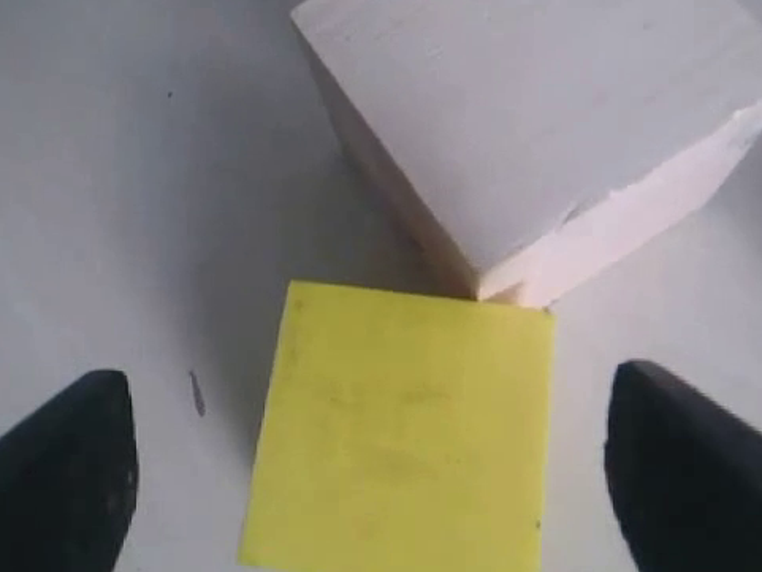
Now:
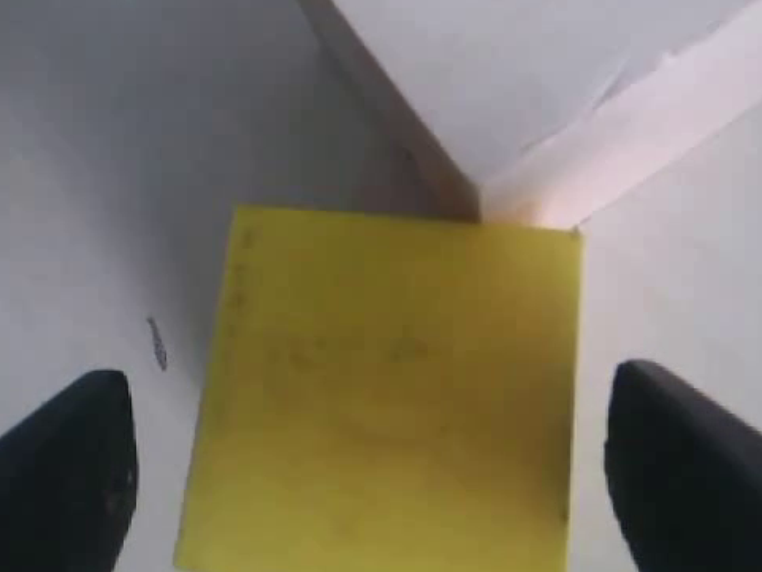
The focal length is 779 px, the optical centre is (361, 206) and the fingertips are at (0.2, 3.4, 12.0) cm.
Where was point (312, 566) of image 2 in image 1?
[345, 561]
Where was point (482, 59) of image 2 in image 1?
[484, 184]
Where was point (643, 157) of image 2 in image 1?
[599, 256]
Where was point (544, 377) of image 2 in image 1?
[525, 420]
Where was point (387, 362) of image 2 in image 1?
[407, 405]
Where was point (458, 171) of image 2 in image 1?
[465, 263]
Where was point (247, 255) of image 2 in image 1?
[299, 319]
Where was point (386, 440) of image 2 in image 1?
[405, 465]
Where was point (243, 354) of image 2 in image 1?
[296, 394]
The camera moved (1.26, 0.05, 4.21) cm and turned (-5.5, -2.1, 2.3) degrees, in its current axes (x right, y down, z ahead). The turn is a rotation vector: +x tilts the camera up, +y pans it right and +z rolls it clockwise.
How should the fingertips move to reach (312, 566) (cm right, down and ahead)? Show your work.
Same point in image 1: (345, 561)
Lens distortion: small
Corrected for the turn = (345, 561) rotated by (5.5, 2.1, -2.3) degrees = (386, 474)
Shift in y = 474 - 566 = -92 px
Pixels from centre = 474 - 206 = 268 px
Depth = (focal length × move down - pixels from centre × move ahead) / shift = (779 × 0.05 - 268 × 4.21) / (-92) = (38.95 - 1128.28) / (-92) = -1089.33 / (-92) = 11.8 cm
Right of the camera = (x - centre x) × depth / focal length = (312 - 361) × 11.8 / 779 = -0.7 cm
Down from the camera = (y - centre y) × depth / focal length = (566 - 206) × 11.8 / 779 = 5.5 cm
Offset = (right, down, depth) - fingertips = (-0.7, 5.5, 11.8) - (0.2, 3.4, 12.0) = (-0.9, 2.1, -0.2) cm
Would closing now pinch that exact spot? no
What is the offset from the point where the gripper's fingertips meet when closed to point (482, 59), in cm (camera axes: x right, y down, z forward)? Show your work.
Same point in image 1: (484, 184)
Lens distortion: small
Corrected for the turn = (484, 184) rotated by (5.5, 2.1, -2.3) degrees = (512, 103)
Shift in y = 103 - 59 = 44 px
Pixels from centre = 103 - 206 = -103 px
Depth = (focal length × move down - pixels from centre × move ahead) / shift = (779 × 0.05 - (-103) × 4.21) / 44 = (38.95 - (-433.63)) / 44 = 472.58 / 44 = 10.7 cm
Right of the camera = (x - centre x) × depth / focal length = (482 - 361) × 10.7 / 779 = 1.7 cm
Down from the camera = (y - centre y) × depth / focal length = (59 - 206) × 10.7 / 779 = -2.0 cm
Offset = (right, down, depth) - fingertips = (1.7, -2.0, 10.7) - (0.2, 3.4, 12.0) = (1.5, -5.4, -1.3) cm
Would closing now pinch that exact spot? no
